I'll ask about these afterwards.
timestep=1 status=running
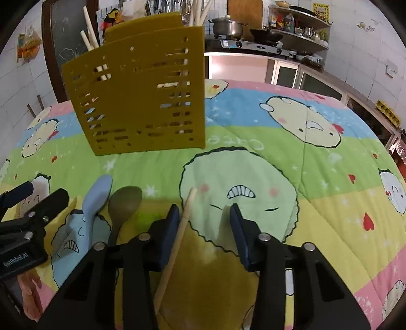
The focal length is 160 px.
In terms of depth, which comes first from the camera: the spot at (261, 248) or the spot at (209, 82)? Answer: The spot at (261, 248).
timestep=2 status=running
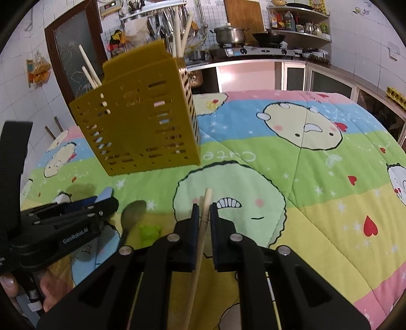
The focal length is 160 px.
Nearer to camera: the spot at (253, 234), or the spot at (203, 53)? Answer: The spot at (253, 234).
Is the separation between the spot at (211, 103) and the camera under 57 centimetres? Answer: Yep.
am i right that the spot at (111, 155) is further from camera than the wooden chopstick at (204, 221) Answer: Yep.
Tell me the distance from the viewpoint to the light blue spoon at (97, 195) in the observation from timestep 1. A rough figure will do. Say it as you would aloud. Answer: Twelve centimetres.
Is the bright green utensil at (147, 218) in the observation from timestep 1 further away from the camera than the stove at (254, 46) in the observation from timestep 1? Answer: Nope.
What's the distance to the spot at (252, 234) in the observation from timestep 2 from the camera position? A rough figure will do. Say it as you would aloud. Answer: Twelve centimetres.
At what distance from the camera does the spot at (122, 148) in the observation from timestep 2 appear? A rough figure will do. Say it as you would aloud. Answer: Eighteen centimetres.
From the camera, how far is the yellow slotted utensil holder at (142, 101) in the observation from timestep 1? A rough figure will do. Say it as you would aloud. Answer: Thirteen centimetres.
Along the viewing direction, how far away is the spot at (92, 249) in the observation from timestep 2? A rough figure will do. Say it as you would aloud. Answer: Thirteen centimetres.
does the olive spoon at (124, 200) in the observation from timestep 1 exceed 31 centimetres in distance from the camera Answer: Nope.
